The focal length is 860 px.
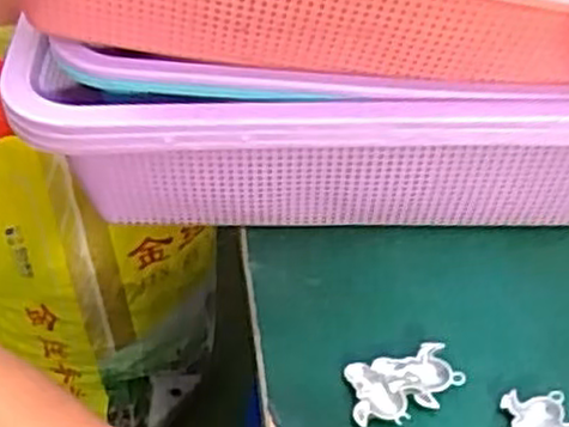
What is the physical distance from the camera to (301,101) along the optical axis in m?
0.355

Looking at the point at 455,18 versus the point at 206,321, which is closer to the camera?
the point at 455,18

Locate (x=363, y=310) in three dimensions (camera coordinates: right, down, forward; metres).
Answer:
(0.035, 0.043, 0.387)

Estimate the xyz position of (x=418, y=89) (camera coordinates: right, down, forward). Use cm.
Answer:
(5.4, -5.0, 36.0)

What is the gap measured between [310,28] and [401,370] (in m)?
0.143

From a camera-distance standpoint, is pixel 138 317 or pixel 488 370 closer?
pixel 488 370

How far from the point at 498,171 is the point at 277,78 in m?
0.104

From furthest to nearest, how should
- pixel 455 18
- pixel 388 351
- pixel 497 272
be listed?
pixel 497 272 > pixel 388 351 > pixel 455 18

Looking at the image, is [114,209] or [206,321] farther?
[206,321]

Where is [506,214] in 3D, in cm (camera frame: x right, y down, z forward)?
(10.4, 0.1, 41.7)

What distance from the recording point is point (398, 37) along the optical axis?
347 mm

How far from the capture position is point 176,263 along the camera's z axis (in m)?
0.948

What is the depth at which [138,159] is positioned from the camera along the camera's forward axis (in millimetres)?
357

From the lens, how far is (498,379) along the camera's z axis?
36.1cm

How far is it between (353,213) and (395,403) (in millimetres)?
103

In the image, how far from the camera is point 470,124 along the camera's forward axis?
0.346 metres

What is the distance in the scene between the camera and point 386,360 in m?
0.360

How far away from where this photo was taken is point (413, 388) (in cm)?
35.0

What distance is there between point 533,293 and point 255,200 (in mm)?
132

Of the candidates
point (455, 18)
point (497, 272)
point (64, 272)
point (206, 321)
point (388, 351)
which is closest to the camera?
point (455, 18)

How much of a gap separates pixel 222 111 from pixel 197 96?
18mm

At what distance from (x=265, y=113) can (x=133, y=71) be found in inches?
2.34

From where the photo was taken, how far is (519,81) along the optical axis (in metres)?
0.365
